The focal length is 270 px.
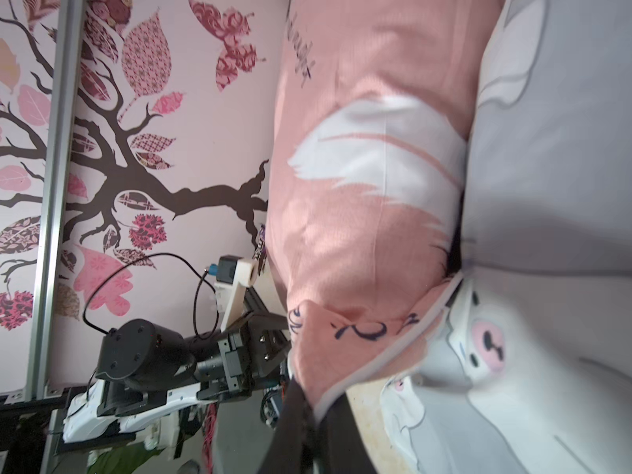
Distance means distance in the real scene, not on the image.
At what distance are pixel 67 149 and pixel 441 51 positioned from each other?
66.8 cm

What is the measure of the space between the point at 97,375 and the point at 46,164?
1.454 feet

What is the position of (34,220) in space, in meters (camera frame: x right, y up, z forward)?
(-0.567, 0.032, 0.541)

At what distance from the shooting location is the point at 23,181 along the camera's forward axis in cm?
51.8

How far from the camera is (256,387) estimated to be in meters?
0.338

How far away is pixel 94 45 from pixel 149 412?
2.074ft

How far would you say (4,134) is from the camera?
19.35 inches

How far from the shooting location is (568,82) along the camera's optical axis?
3.49 inches

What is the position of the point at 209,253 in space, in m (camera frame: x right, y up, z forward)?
(-0.289, -0.041, 0.727)

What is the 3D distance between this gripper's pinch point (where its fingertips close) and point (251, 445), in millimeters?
653

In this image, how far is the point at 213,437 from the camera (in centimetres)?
82.5

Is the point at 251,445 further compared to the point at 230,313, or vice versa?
the point at 251,445

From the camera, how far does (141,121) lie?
1.934ft

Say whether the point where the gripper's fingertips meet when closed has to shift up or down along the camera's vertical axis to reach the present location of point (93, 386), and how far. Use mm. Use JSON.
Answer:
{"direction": "down", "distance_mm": 147}

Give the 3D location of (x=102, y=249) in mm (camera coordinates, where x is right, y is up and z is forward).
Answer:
(-485, -26, 611)

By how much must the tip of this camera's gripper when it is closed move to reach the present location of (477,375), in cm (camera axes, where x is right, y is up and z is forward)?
(6.6, -0.5, 1.5)

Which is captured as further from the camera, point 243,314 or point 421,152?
point 243,314

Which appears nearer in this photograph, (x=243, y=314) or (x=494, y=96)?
(x=494, y=96)

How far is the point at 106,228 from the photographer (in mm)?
606

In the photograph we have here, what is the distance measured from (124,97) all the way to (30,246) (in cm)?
34.2

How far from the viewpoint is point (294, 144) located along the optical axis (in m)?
0.223

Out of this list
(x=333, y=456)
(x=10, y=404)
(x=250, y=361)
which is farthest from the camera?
(x=10, y=404)

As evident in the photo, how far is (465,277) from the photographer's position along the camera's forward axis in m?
0.131

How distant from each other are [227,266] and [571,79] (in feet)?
1.121

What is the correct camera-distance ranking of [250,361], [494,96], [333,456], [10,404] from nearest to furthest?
[333,456] → [494,96] → [250,361] → [10,404]

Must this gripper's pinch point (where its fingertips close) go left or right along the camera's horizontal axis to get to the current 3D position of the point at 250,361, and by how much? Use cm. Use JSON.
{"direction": "left", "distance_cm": 8.1}

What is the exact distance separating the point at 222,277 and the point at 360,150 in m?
0.260
